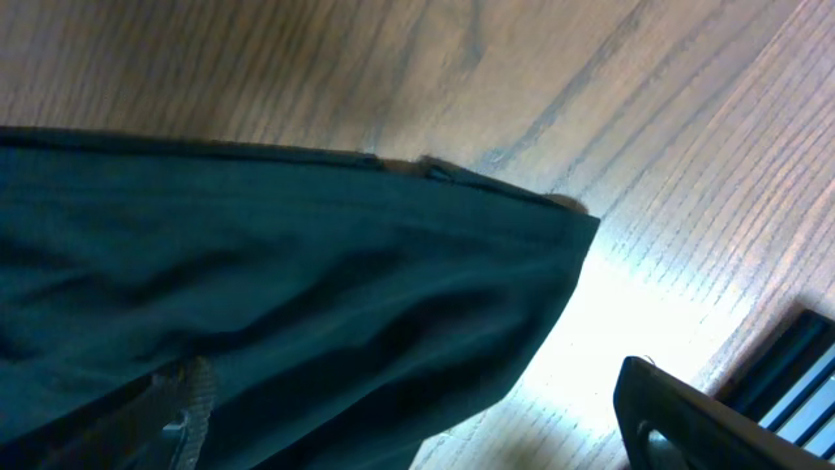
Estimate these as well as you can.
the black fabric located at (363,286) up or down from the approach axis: down
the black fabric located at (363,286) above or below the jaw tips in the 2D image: above
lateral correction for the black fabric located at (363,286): 2.2cm left
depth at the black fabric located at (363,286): 18.4cm
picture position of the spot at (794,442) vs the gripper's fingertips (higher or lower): lower
